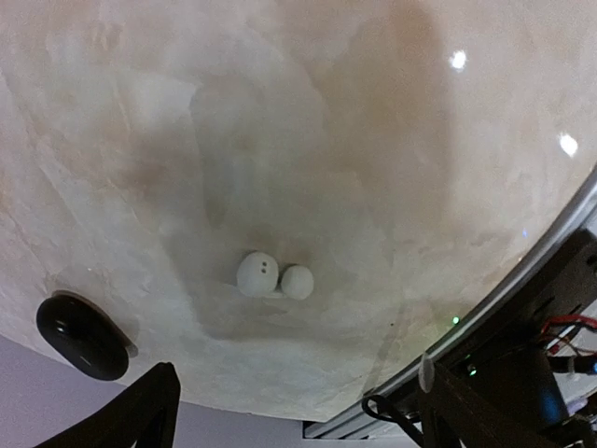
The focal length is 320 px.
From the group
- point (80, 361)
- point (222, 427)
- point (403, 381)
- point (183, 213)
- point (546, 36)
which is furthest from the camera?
point (222, 427)

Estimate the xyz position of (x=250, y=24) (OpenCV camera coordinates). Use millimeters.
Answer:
(-11, -47, 66)

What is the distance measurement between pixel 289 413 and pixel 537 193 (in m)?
0.242

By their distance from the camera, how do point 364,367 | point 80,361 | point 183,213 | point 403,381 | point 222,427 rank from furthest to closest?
point 222,427 → point 403,381 → point 364,367 → point 80,361 → point 183,213

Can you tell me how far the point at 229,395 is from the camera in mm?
209

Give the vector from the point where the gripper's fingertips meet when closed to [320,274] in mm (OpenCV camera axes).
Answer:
(9, -31, 28)

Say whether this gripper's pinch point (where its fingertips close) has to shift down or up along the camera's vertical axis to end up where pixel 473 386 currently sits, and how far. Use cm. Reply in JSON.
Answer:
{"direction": "down", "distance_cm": 4.0}

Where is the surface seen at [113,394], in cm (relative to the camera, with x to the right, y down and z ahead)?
(-17.9, 17.1, 24.3)

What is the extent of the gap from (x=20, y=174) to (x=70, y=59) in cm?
5.6

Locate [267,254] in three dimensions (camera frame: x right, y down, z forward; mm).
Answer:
(-10, 12, 113)

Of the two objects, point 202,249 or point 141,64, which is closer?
point 141,64

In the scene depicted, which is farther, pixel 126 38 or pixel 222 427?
pixel 222 427

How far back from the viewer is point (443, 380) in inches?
3.17

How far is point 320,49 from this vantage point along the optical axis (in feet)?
0.231

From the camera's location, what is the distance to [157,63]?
0.233 ft

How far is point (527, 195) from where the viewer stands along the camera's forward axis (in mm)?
97

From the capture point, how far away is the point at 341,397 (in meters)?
0.208

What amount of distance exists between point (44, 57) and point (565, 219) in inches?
7.91

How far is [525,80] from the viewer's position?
0.071 m

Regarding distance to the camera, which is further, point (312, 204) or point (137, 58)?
point (312, 204)

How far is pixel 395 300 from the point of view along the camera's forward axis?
0.433ft

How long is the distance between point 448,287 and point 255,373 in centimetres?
12.5

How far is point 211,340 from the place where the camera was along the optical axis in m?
0.155

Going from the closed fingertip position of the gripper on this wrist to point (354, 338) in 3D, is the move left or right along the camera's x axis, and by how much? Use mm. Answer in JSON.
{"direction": "right", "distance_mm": 30}

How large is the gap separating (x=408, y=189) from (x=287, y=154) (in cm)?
4.0

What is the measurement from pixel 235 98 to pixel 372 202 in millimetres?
52

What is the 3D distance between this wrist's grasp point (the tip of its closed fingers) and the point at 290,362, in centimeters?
8.3
